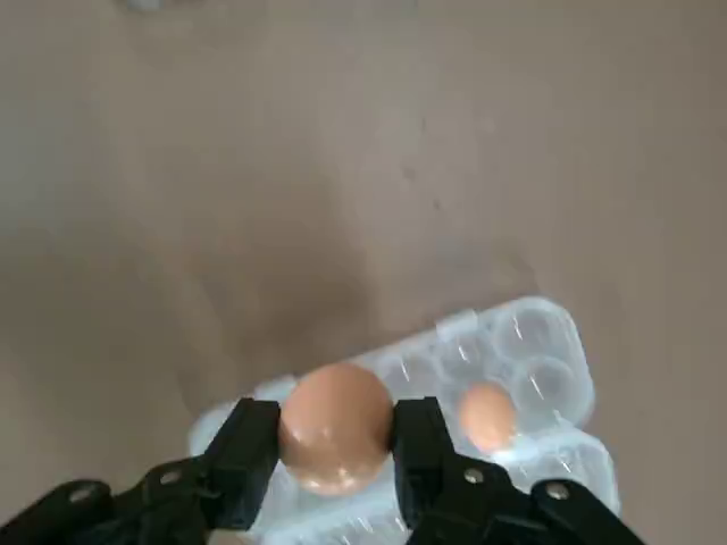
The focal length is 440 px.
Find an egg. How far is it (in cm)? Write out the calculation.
Pixel: (336, 417)
Edge pixels: (335, 363), (335, 494)
Size in the image = 494 - 363 = 131 px
Real size ≈ 3.8 cm
Distance = focal length × real size / size in the image = 440 × 3.8 / 131 = 12.8 cm
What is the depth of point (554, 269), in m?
0.351
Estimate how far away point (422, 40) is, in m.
0.319
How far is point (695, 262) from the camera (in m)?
0.352
